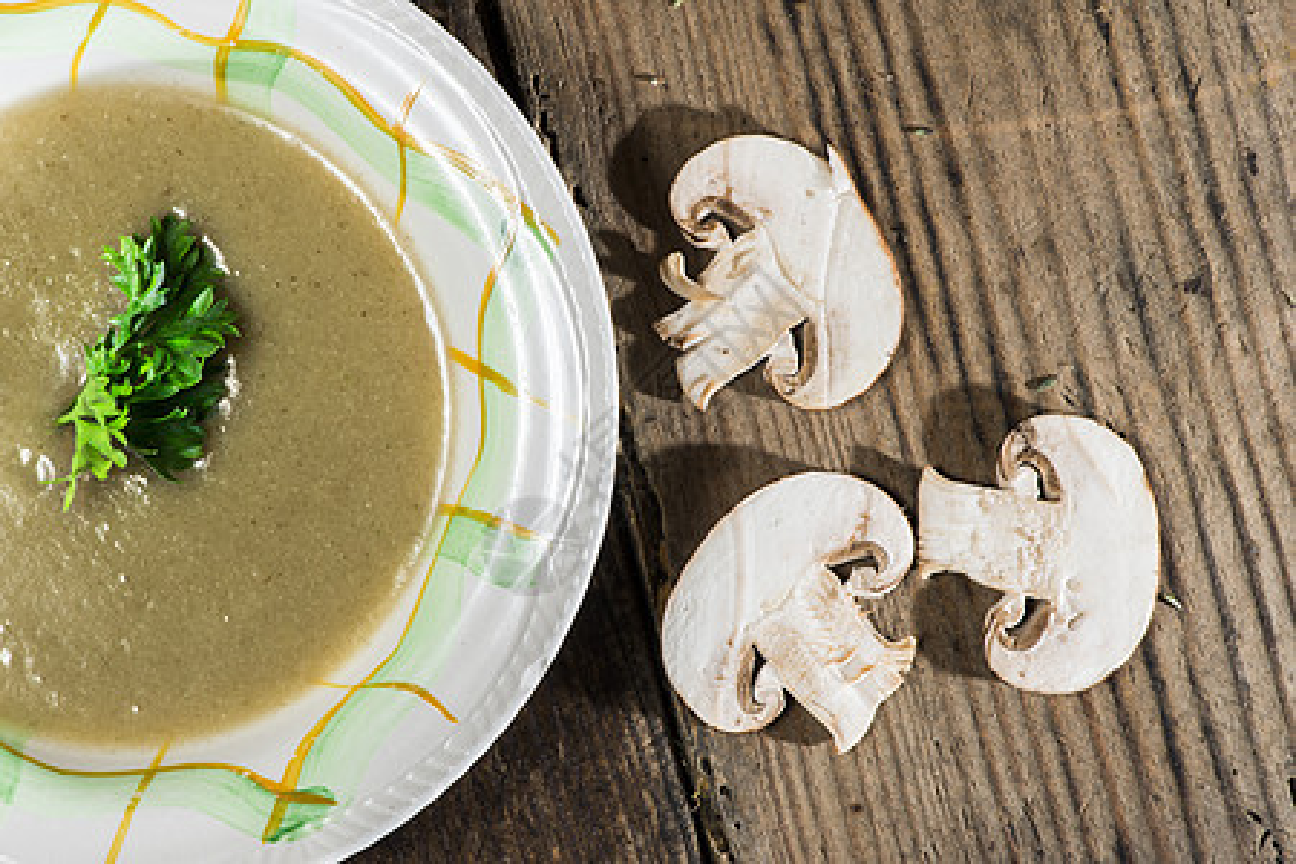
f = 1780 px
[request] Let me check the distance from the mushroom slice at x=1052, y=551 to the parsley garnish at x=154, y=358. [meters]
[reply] 0.191 meters
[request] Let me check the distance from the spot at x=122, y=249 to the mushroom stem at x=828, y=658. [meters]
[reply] 0.169 meters
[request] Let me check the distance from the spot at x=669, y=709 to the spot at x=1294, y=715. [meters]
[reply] 0.135 meters
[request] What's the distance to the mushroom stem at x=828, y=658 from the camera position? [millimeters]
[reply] 377 millimeters
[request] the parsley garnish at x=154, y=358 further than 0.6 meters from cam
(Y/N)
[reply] N
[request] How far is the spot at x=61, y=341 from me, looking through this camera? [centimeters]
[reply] 37.3 centimeters
